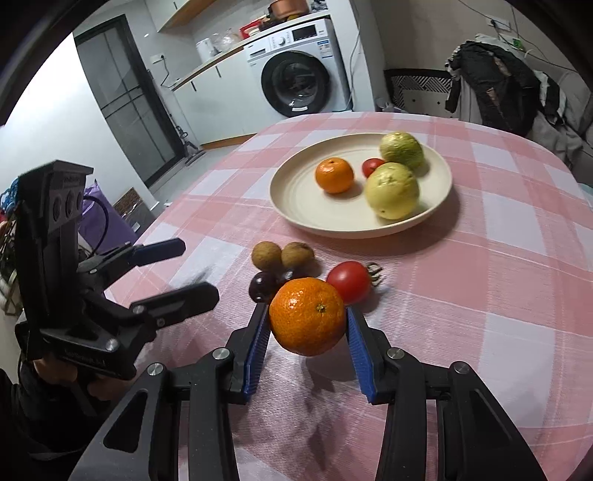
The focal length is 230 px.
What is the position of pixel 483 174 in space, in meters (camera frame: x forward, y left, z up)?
(0.212, -0.225, 0.105)

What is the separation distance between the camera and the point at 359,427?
0.104 meters

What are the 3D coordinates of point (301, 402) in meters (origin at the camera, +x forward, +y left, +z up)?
(0.123, 0.003, -0.093)

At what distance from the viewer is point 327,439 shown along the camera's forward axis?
0.103m

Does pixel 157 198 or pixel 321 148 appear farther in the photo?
pixel 157 198

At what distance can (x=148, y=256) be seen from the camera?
0.178 metres

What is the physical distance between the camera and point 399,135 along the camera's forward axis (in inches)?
8.28

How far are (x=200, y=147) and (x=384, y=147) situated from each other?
2.705 meters

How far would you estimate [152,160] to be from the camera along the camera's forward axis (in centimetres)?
185.7

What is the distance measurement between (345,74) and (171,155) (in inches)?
80.04

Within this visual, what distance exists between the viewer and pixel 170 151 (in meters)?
2.005

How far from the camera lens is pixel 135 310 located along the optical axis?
93 mm

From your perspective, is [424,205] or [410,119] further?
[410,119]

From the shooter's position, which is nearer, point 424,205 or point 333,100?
point 424,205

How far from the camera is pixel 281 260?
183 millimetres

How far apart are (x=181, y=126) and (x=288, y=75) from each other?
5.113 ft

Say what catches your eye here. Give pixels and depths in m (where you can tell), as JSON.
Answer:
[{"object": "cream plate", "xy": [297, 200], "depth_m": 0.249}, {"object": "red tomato", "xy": [349, 282], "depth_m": 0.144}, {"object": "small tomato", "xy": [371, 167]}]

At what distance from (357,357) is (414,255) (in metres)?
0.117
